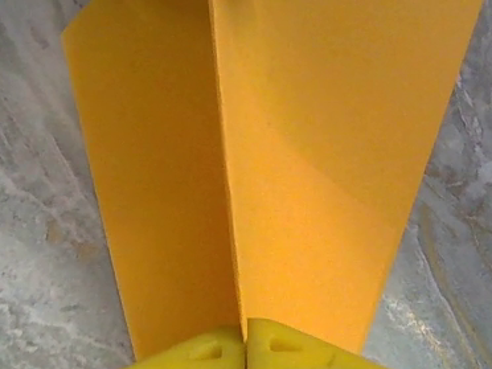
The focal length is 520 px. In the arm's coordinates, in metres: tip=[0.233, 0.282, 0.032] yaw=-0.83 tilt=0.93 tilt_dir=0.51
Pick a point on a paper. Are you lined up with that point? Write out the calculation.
Paper: at (331, 99)
Going straight down, the gripper lands at: (221, 357)
Gap right in the image: about 0.027 m
Gap up in the image: about 0.062 m
Image right, in the arm's axes = (cos(yaw), sin(yaw)) = (cos(-0.83), sin(-0.83)) = (0.675, -0.738)
Image up, in the arm's axes = (-sin(yaw), cos(yaw)) = (0.738, 0.675)
Move = gap right * image right + gap up * image up = 0.027 * (0.675, -0.738) + 0.062 * (0.738, 0.675) = (0.064, 0.022) m
Goal = tip + move = (0.233, 0.282) + (0.064, 0.022) = (0.297, 0.304) m
Length of the move = sqrt(0.064^2 + 0.022^2) = 0.068 m
Lined up (within 0.02 m)? 0.068 >= 0.02, so no
